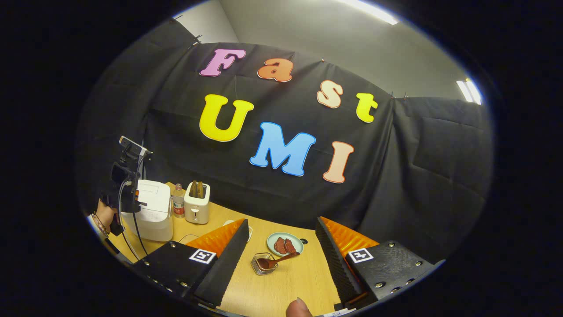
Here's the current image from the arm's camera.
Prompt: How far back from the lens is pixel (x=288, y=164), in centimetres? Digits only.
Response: 86.3

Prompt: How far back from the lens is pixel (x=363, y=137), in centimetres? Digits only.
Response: 88.5

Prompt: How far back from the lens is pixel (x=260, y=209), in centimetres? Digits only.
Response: 90.3

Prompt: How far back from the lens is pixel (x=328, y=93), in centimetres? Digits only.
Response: 82.1

